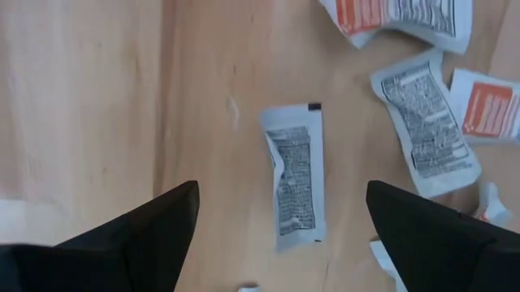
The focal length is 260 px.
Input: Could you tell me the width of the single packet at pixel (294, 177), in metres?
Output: 0.023 metres
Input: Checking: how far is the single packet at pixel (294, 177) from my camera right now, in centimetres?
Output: 12.0 centimetres
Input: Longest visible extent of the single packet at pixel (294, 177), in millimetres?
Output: 66 millimetres
